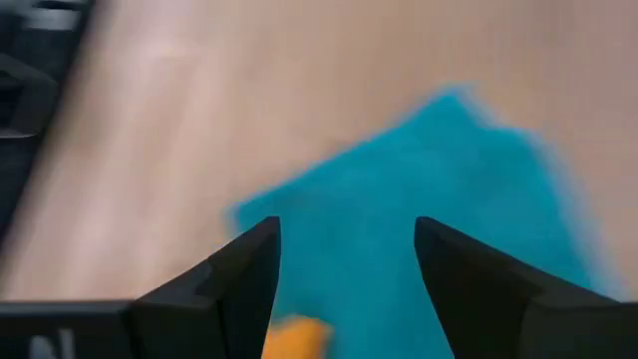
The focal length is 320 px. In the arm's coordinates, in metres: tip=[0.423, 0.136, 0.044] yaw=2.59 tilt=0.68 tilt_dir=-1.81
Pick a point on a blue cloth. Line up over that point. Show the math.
Blue cloth: pixel (455, 170)
Spot straight below the gripper: (367, 246)
Offset right in the picture ≈ 0.043 m
Offset up in the picture ≈ 0.035 m
Picture right, in the arm's axes = (cos(yaw), sin(yaw)) = (cos(2.59), sin(2.59)) = (-0.852, 0.524)
Picture up, in the arm's axes = (-sin(yaw), cos(yaw)) = (-0.524, -0.852)
Move = offset right × picture right + offset up × picture up = 0.043 × (-0.852, 0.524) + 0.035 × (-0.524, -0.852) = (-0.055, -0.007) m
Target = tip + move = (0.423, 0.136) + (-0.055, -0.007) = (0.368, 0.129) m
Length of the move = √((-0.055)² + (-0.007)²) = 0.055 m
Lined up to begin with (within 0.02 m)? 0.055 ≥ 0.02, so no
